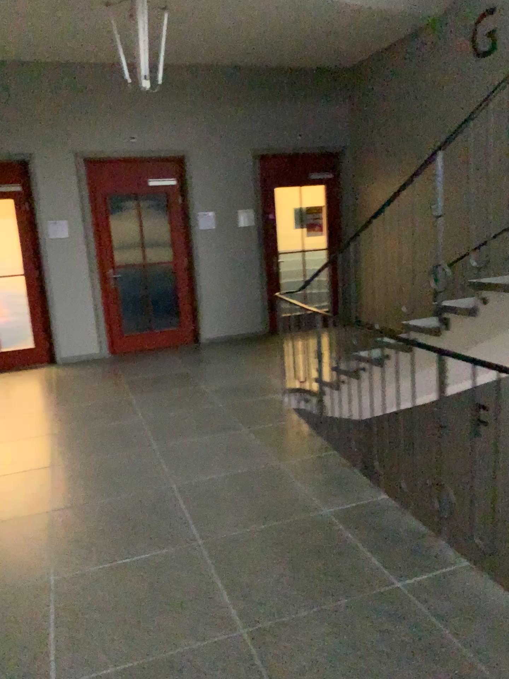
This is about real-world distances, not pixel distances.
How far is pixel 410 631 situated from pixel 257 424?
235 cm

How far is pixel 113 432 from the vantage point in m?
4.34

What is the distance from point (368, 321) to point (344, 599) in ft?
7.62

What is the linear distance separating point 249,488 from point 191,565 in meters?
0.78

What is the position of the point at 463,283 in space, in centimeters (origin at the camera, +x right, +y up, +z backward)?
(123, 28, -331)

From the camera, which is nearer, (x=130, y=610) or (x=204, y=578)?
(x=130, y=610)

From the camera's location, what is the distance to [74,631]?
219cm

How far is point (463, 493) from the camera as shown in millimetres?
2492

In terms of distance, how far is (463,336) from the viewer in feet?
11.1

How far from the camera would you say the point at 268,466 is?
3.56 meters

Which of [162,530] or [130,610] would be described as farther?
[162,530]

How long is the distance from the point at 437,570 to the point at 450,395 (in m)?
0.75

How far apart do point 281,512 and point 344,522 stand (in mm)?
345

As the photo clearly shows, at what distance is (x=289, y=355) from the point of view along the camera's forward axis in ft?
14.9

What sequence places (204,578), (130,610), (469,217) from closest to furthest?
(130,610) → (204,578) → (469,217)

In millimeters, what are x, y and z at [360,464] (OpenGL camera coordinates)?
(661, -815, -3492)

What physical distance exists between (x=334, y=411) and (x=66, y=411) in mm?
2330

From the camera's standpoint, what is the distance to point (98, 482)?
11.4 feet

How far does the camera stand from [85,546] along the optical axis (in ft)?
9.11

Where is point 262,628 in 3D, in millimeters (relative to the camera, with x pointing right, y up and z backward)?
(34, -1118, -2135)

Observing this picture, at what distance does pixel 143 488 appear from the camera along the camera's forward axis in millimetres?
3363

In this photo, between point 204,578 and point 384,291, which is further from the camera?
point 384,291

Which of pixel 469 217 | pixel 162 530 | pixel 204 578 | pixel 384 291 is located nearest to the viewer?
pixel 204 578
